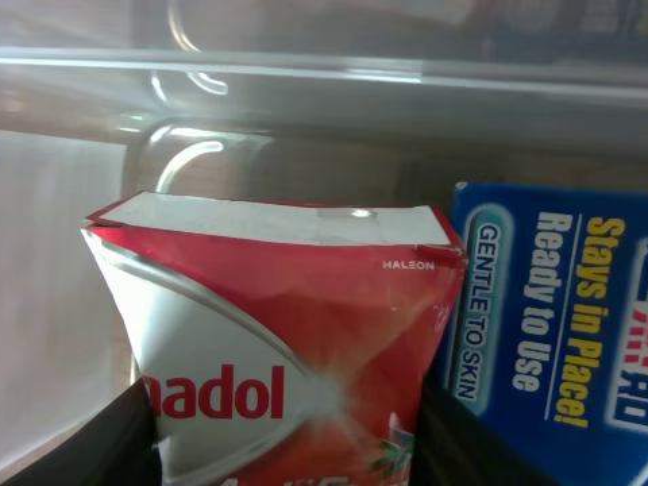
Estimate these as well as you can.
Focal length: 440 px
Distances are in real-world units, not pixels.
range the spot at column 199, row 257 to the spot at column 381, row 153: 7.1 centimetres
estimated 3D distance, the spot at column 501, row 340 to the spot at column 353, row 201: 5.5 centimetres
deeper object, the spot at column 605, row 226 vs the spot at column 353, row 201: the spot at column 353, row 201
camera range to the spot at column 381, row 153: 12.3 centimetres
